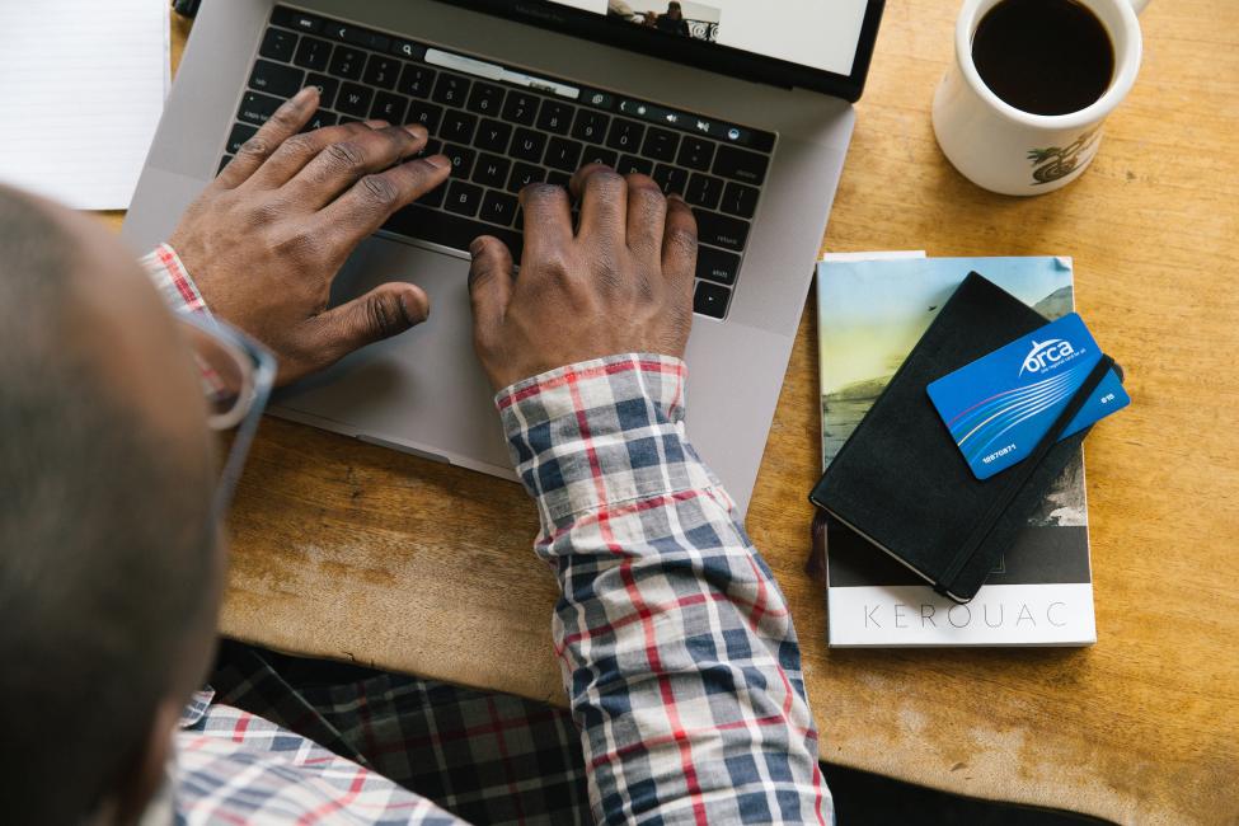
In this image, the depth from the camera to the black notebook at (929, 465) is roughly 71.9 cm.
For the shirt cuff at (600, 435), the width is 8.5 cm.
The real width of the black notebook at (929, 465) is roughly 10.3 cm.
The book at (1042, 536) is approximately 13.6 cm in width.
